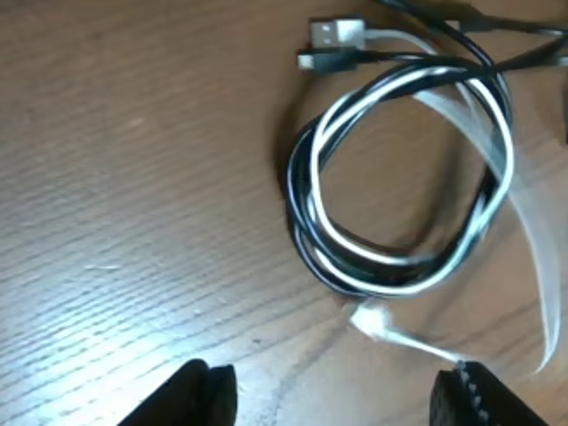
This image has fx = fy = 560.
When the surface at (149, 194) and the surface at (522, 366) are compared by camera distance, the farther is the surface at (522, 366).
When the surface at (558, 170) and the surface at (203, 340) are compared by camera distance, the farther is the surface at (558, 170).
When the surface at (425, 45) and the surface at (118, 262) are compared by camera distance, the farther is the surface at (425, 45).
